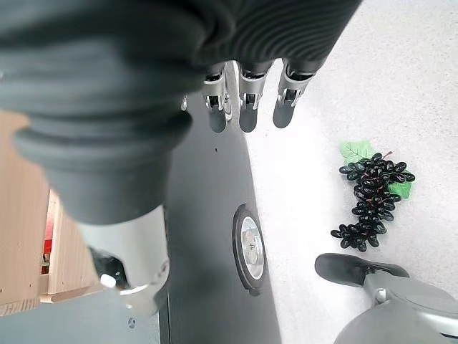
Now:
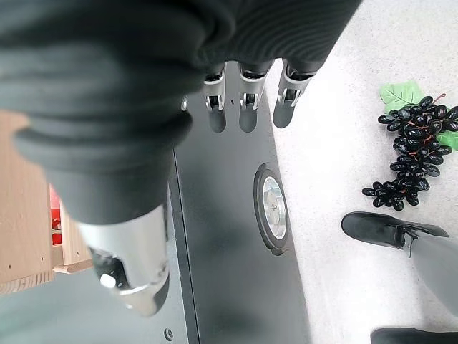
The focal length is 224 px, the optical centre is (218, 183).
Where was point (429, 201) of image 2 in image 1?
[388, 243]
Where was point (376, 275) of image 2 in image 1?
[348, 316]
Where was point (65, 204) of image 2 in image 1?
on the gripper
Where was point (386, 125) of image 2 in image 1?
[346, 175]
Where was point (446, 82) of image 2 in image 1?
[393, 142]
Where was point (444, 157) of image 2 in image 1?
[395, 204]
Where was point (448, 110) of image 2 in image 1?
[394, 164]
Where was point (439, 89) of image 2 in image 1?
[387, 148]
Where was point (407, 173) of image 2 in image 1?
[366, 217]
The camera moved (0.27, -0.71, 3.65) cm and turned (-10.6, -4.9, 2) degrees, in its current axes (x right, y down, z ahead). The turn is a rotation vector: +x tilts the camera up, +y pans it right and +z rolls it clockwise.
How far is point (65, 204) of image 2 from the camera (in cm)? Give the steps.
Match in image 1: it moves with the camera, so can't triangulate
Depth ≈ 6.1 cm
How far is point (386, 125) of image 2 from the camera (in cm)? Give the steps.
Match in image 1: (346, 175)
Lens distortion: small
Without the rotation = (346, 175) rotated by (10.6, 4.9, -2) degrees = (376, 126)
Parallax in x = 376 − 386 = -10 px
Pixels from centre = 376 − 218 = 158 px
Depth = (focal length × move right − pixels from centre × move ahead) / parallax = (224 × 0.27 − 158 × 3.65) / (-10) = (60.48 − 576.7) / (-10) = -516.22 / (-10) = 51.6 cm
